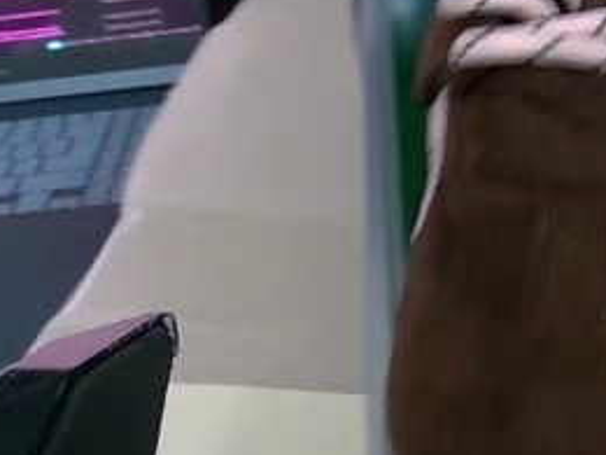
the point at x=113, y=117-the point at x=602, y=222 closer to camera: The point at x=602, y=222.
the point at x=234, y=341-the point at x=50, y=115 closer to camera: The point at x=234, y=341.
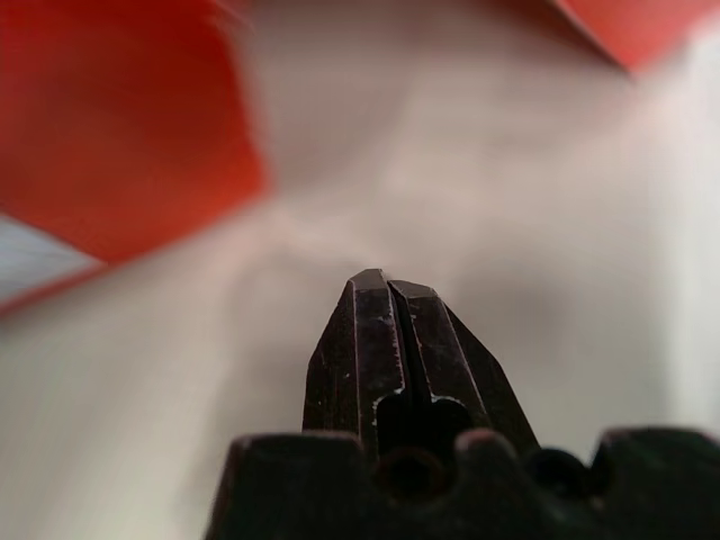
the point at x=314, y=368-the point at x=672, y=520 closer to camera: The point at x=672, y=520.
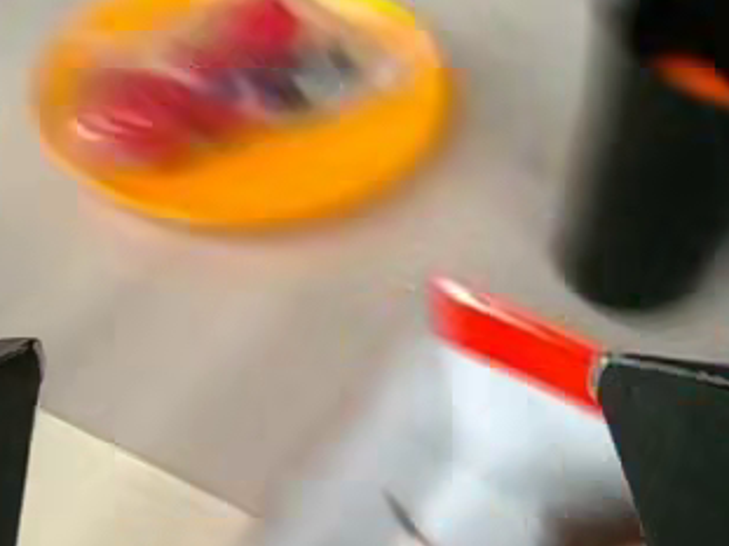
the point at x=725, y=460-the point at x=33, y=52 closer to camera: The point at x=725, y=460.
